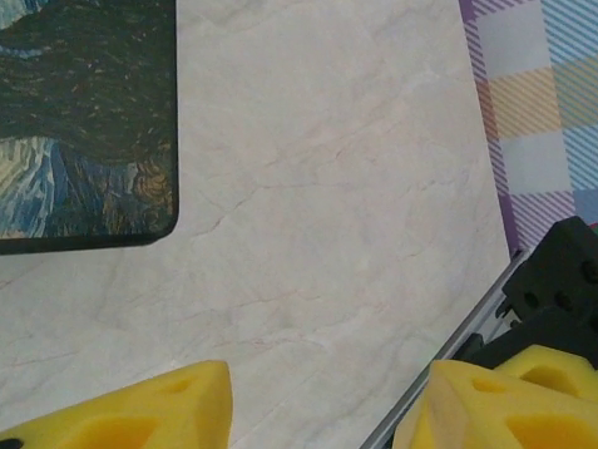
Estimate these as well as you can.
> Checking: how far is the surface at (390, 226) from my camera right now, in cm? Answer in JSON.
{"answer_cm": 47.6}
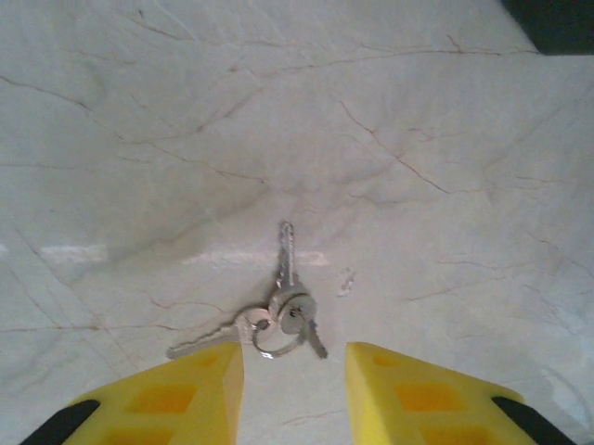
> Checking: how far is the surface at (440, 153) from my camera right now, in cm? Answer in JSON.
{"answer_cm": 13.4}
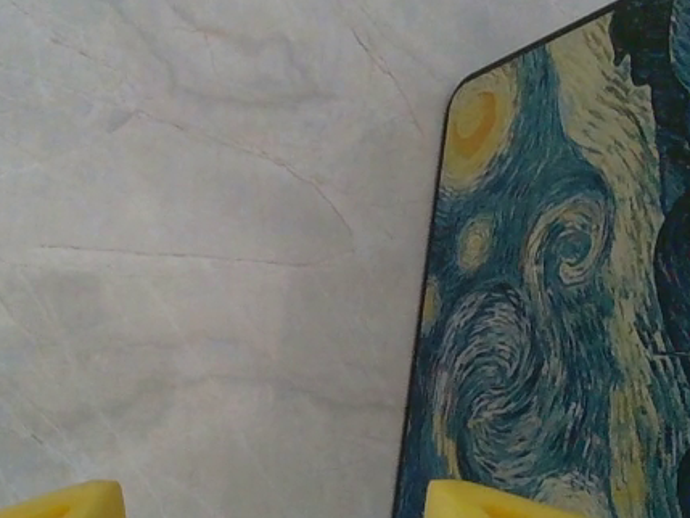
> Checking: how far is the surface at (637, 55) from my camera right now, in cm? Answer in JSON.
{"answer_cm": 19.1}
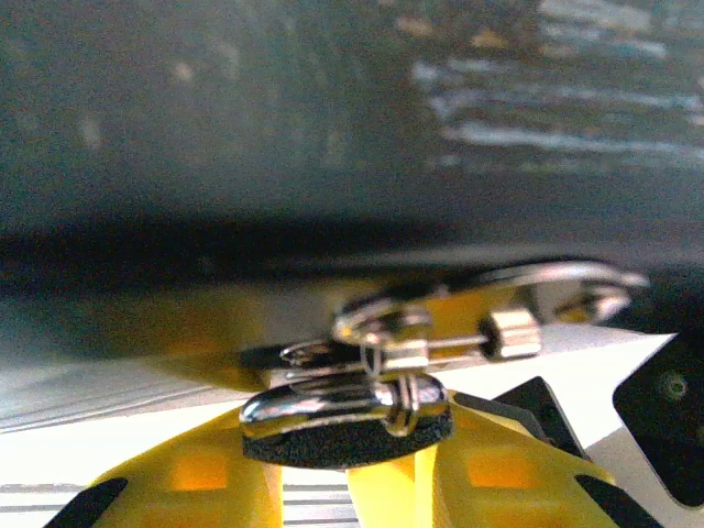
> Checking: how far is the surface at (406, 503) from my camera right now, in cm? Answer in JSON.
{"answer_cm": 10.6}
